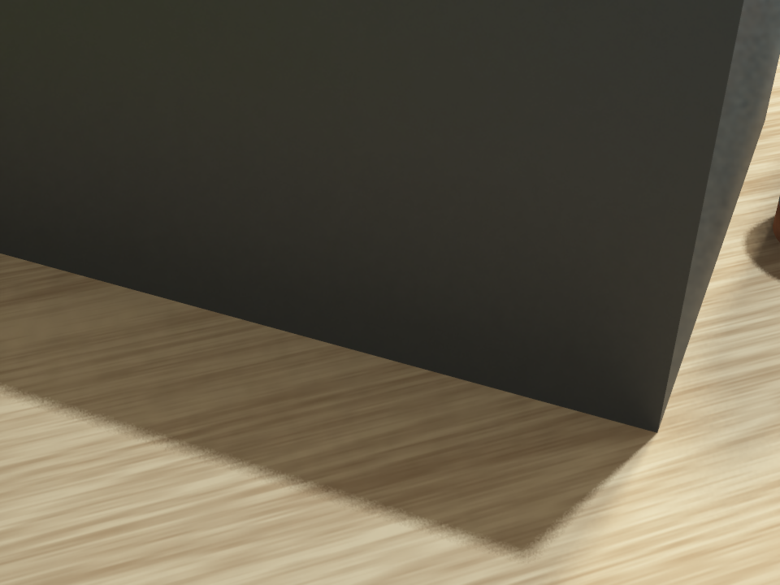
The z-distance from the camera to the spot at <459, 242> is 43 cm.
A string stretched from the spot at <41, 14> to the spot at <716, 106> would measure 26 cm.
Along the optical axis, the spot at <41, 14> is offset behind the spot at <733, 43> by 10 cm.
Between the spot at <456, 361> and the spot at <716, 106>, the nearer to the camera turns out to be the spot at <716, 106>.
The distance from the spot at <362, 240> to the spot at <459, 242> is 4 cm.
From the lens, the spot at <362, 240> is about 45 cm away.
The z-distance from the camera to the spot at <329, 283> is 46 cm.
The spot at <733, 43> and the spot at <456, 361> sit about 17 cm from each other.
